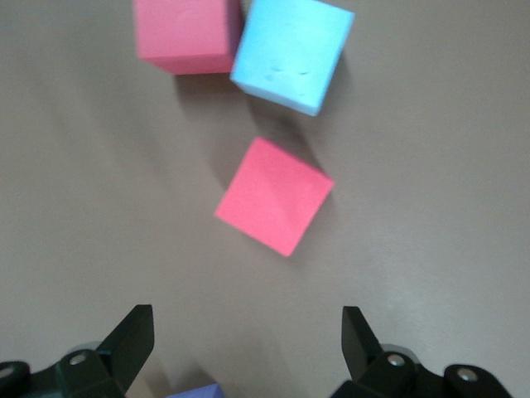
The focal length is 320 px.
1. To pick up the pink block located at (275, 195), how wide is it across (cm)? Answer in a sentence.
That'd be about 5.9cm.
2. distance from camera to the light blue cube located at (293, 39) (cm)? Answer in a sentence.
I'd say 20.0cm.
